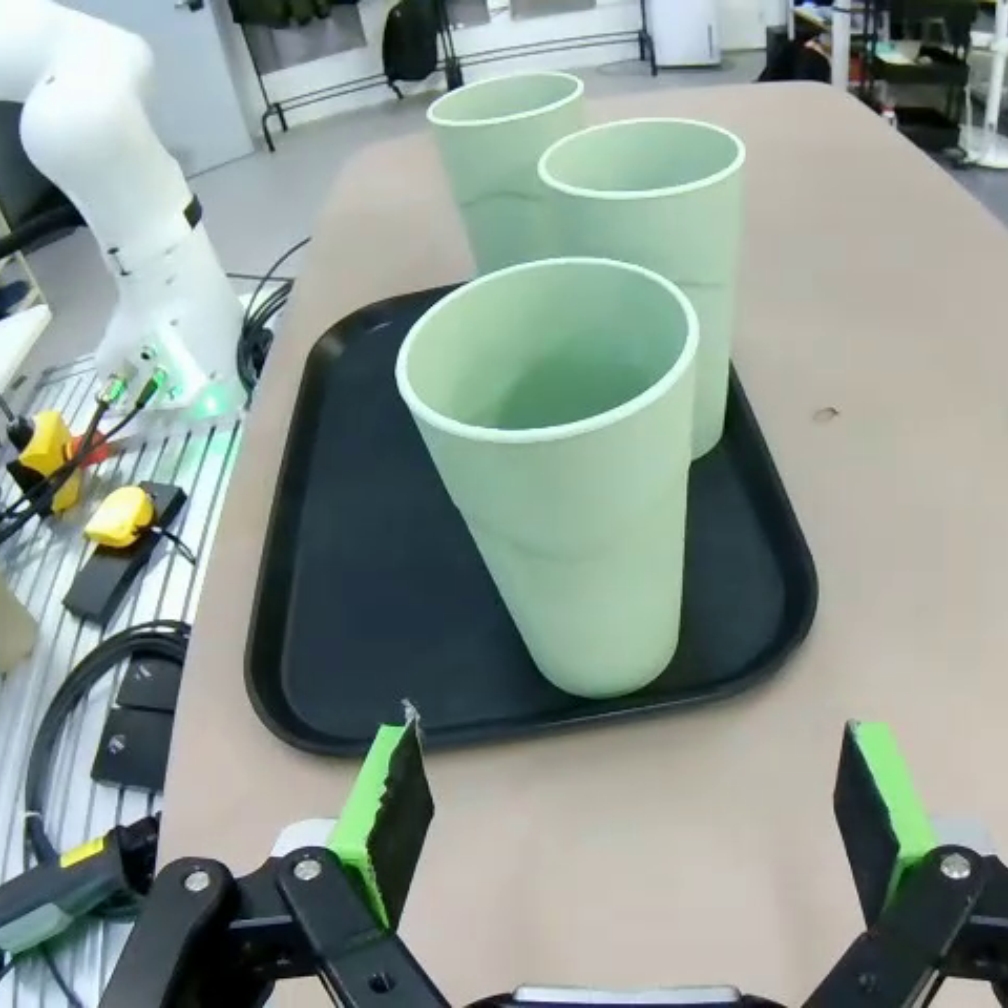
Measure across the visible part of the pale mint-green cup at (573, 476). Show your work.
Physical span ≈ 7.5 cm
Edge pixels: (437, 467), (686, 484)
Span in the image = √((686 - 437)² + (484 - 467)²) = 250 px
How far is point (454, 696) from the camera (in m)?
0.320
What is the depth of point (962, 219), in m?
0.556
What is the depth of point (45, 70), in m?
0.429
